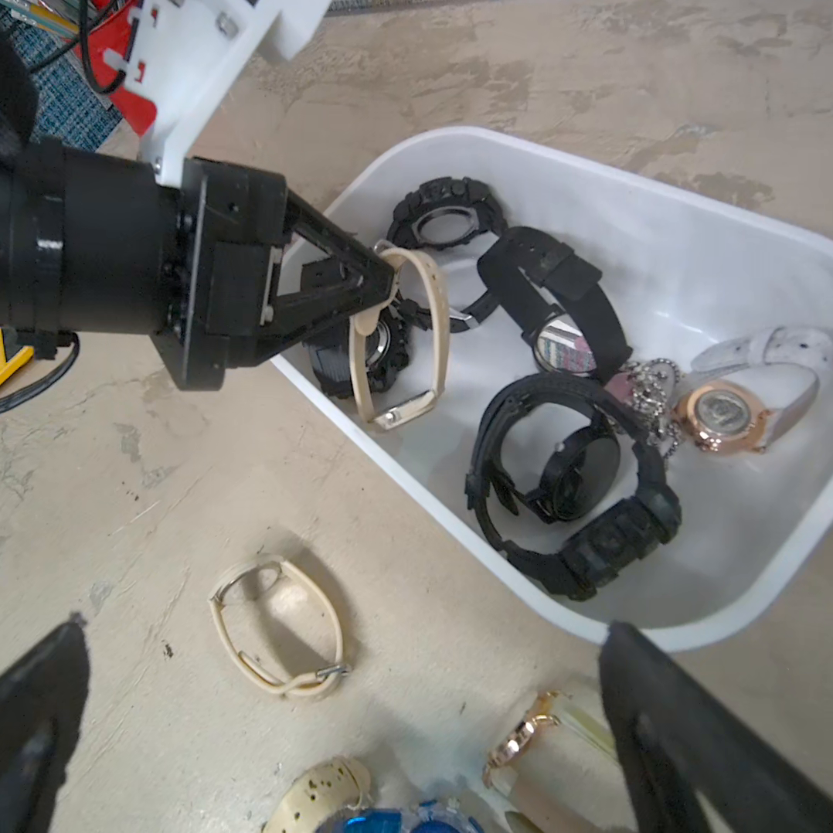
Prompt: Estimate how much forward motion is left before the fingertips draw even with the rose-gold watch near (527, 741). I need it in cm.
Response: Estimated 5.6 centimetres.

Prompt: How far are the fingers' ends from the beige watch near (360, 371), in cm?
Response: 17.3 centimetres in a straight line.

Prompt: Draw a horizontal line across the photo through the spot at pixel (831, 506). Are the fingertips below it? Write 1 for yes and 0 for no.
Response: 1.

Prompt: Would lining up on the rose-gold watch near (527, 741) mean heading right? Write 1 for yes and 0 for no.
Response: 1

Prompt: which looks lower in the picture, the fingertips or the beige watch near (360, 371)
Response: The fingertips are lower in the picture.

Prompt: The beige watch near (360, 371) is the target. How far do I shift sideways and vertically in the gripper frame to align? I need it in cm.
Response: In the gripper's frame, pointing the fingers straight at the beige watch near (360, 371) calls for a shift of 0.6 centimetres to the right and 3.1 centimetres down.

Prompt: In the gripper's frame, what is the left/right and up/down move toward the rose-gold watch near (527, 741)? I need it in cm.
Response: It's 6.9 centimetres to the right and 12.1 centimetres down in the gripper's frame.

